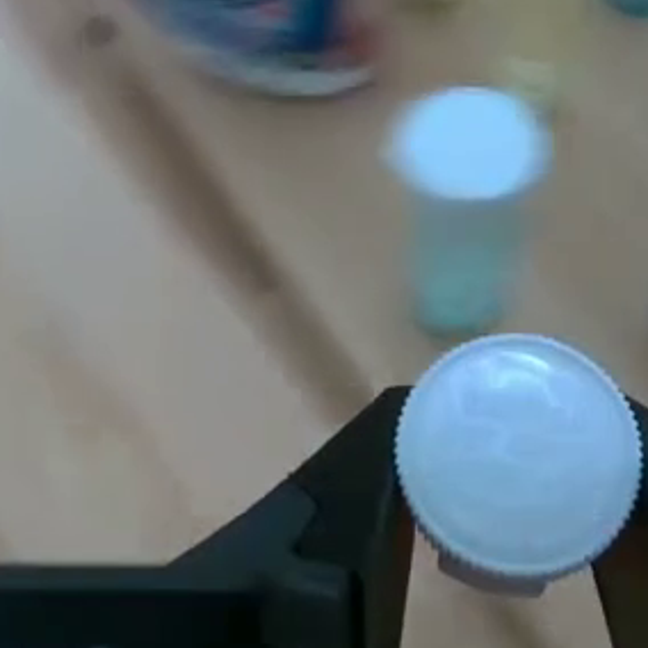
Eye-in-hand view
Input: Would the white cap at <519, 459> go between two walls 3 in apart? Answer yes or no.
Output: yes
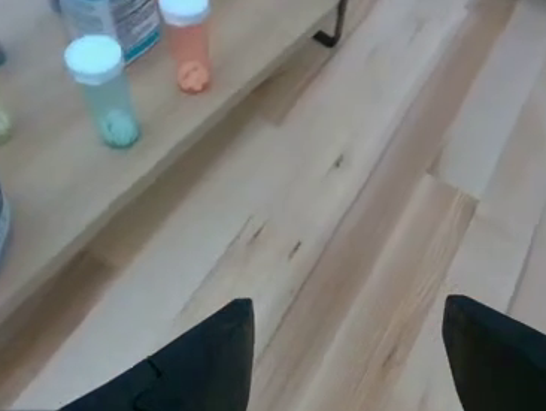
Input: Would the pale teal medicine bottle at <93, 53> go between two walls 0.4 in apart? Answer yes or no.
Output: no
